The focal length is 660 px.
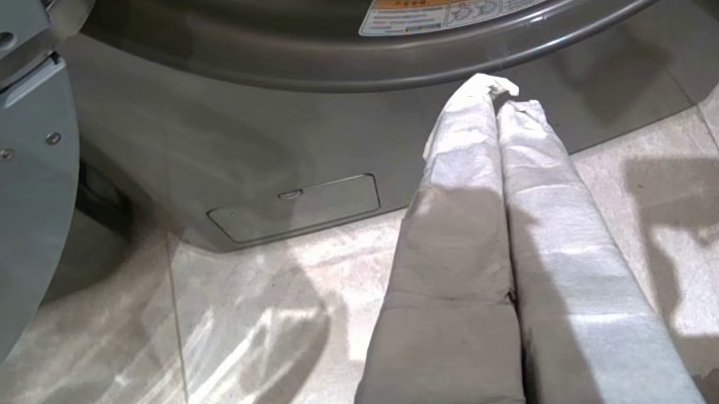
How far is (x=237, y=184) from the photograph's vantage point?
61.3cm

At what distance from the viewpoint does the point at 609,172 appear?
790 millimetres

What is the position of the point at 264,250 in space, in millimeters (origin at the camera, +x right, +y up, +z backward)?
(-108, -55, -796)

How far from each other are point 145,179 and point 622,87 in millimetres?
462

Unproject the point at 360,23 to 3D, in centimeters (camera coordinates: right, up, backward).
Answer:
(0.1, 13.3, -48.8)

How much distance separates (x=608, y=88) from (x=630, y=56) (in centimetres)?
5.9

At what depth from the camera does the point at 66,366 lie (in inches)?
30.65

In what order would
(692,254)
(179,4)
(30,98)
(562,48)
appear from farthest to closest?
1. (692,254)
2. (562,48)
3. (179,4)
4. (30,98)

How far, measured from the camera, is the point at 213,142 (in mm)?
536

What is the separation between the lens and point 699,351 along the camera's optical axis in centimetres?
71.1

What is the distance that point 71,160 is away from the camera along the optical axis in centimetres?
37.0

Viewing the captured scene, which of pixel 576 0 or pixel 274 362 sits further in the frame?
pixel 274 362

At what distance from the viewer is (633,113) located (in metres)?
0.73

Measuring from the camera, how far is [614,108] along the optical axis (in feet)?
2.28

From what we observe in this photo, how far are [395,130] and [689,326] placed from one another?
0.41 m

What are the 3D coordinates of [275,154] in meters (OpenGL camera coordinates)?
(-0.070, 0.042, -0.575)

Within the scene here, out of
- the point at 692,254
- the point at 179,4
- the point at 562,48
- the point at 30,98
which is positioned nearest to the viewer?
the point at 30,98

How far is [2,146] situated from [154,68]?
119 mm

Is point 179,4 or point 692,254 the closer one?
point 179,4

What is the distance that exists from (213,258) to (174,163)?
0.876ft

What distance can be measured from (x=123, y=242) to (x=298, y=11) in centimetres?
42.4

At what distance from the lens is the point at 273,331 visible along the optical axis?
2.513 feet

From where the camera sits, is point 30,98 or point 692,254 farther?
point 692,254
